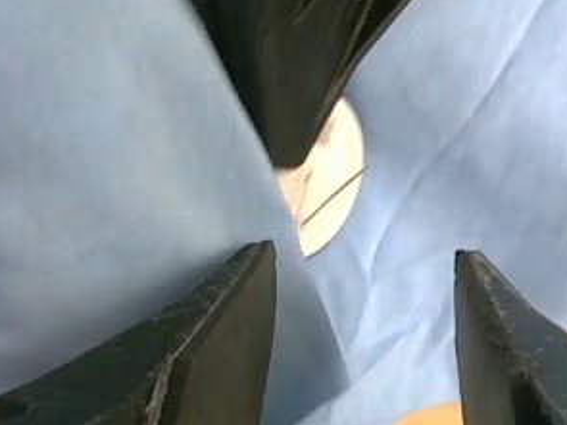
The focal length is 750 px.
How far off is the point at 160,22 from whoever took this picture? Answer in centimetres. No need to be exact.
Approx. 13 centimetres
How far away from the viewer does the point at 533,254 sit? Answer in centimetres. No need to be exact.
Approx. 19 centimetres
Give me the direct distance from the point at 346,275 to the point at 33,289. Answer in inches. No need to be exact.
Approx. 3 inches
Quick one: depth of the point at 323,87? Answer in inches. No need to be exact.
Approx. 6 inches
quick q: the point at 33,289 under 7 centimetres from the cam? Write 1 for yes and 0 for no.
0
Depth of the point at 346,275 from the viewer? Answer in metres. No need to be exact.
Approx. 0.19 metres
